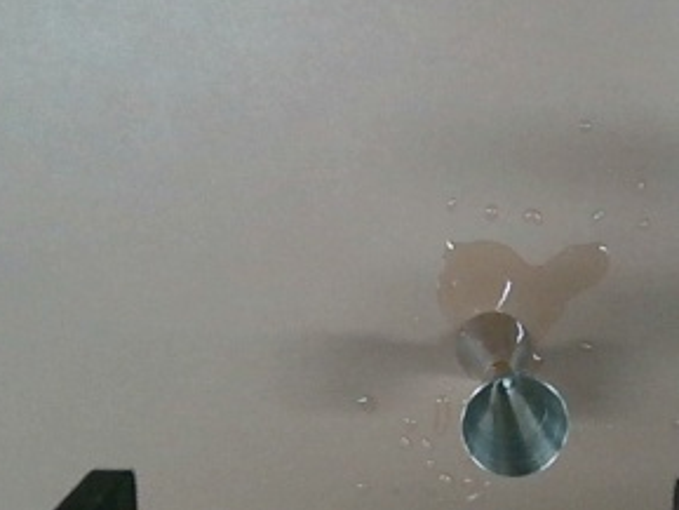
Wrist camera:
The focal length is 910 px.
Q: how much deeper in the frame is the point at [574, 52] than the silvery hourglass measure at [506, 396]
Round it. Don't use digits.
A: three inches
Q: The point at [494, 184] closer than 40 inches to the lens? (Y/N)
A: Y
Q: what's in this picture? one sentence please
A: a shiny metal double-ended jigger stands on a plain greyish-beige surface with a small brownish puddle and some droplets around it, and bits of black gripper show at the bottom edge.
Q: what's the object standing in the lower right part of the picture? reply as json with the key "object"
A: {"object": "metal jigger"}
Q: So how far away from us is the point at [236, 104] in this picture? Round it. Don't use digits.
A: twenty inches
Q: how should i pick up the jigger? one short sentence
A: grip it gently around its narrow waist and lift straight up, since it may be wet and slippery.
